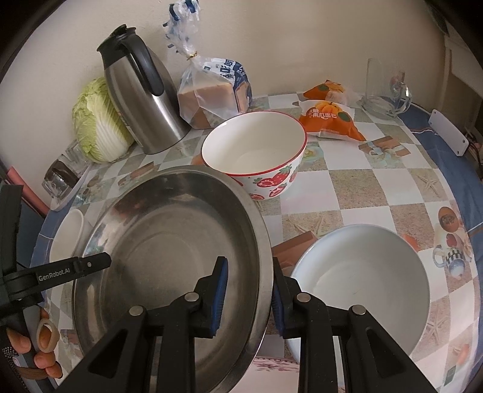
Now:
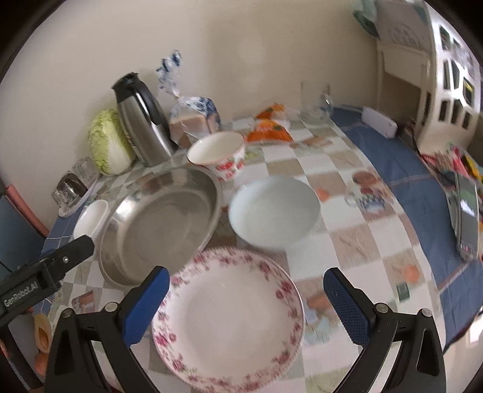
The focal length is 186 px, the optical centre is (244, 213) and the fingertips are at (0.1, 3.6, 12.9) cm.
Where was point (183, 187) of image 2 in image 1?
[193, 201]
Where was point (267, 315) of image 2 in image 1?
out of view
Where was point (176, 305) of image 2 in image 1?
out of view
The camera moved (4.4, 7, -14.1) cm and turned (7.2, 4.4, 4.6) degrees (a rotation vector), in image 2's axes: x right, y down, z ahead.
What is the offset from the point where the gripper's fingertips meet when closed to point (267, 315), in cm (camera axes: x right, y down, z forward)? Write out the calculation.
Match in image 1: out of view, so can't triangulate
Depth by eye ~ 19.2 cm
Right of the camera ~ 2.6 cm
Down from the camera ~ 11.9 cm
Offset = (right, down, depth) - fingertips = (2.6, 11.9, 19.2) - (0.1, 3.6, 12.9) = (2.5, 8.3, 6.3) cm
Would the fingertips close on that exact spot? no
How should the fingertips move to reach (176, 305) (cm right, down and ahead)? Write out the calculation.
Match in image 1: out of view, so can't triangulate
Depth by eye ~ 21.1 cm
Right of the camera ~ -9.0 cm
Down from the camera ~ 12.2 cm
Offset = (right, down, depth) - fingertips = (-9.0, 12.2, 21.1) - (0.1, 3.6, 12.9) = (-9.1, 8.6, 8.2) cm
Would the fingertips close on that exact spot? no
